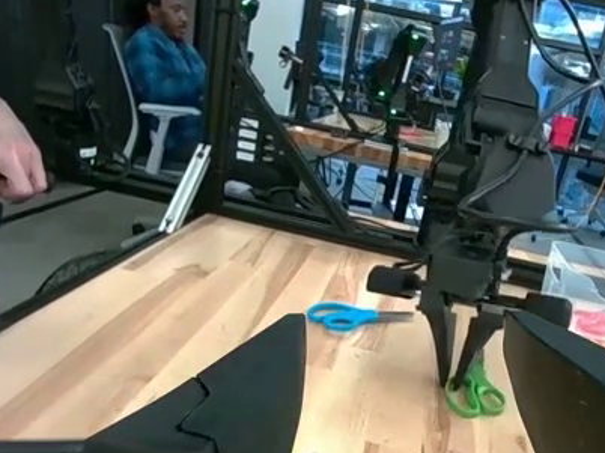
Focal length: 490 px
<question>Is the left half of the image free of the green scissors at x=482, y=401?</question>
<answer>Yes.</answer>
<question>Scanning this image left to right, as in English, would you reach the green scissors at x=482, y=401 after or before the centre?</question>
<answer>After.</answer>
